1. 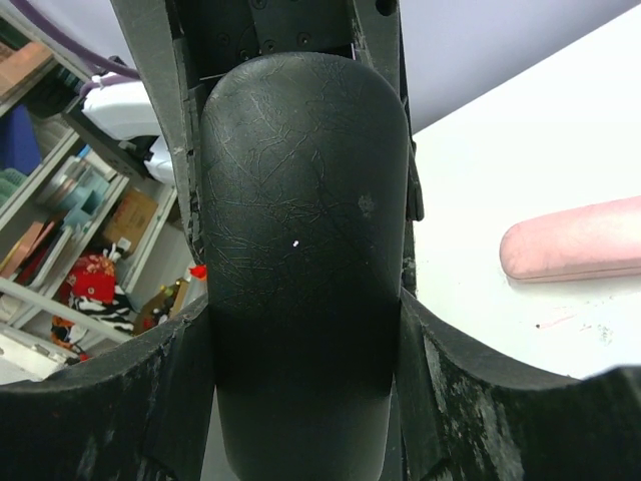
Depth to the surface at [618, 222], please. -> ~0.318 metres
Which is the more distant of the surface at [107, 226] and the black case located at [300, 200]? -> the surface at [107, 226]
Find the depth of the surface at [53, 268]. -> ~1.641 metres
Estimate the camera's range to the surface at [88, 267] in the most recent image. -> ~1.767 metres
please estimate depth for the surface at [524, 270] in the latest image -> ~0.363 metres
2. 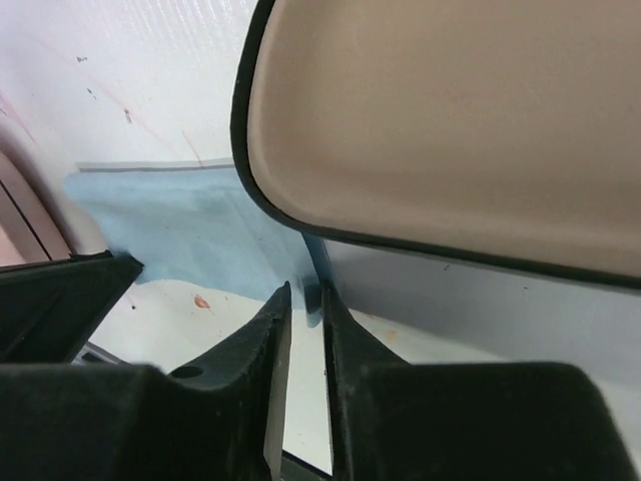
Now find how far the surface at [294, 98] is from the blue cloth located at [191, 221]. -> ~0.103 metres
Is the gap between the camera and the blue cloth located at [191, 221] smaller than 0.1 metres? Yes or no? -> no
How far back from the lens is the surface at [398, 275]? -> ~0.124 metres
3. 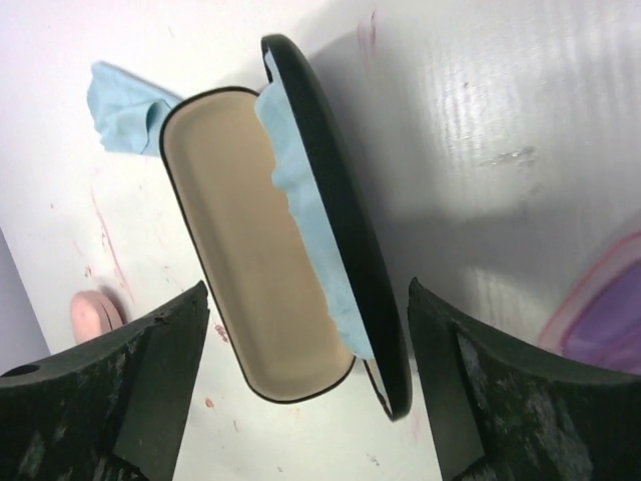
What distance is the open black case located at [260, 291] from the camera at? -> ~0.201 metres
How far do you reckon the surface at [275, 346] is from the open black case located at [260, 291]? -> ~0.029 metres
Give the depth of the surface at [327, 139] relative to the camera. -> ~0.133 metres
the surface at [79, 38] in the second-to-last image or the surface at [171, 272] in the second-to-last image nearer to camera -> the surface at [79, 38] in the second-to-last image
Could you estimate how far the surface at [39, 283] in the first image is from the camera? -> ~1.548 metres
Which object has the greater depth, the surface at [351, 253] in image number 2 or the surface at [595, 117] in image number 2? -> the surface at [351, 253] in image number 2
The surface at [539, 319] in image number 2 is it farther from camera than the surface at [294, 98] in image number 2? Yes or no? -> yes
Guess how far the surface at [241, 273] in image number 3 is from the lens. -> ~0.201 metres
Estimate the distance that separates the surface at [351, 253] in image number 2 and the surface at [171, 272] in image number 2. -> ~0.120 metres
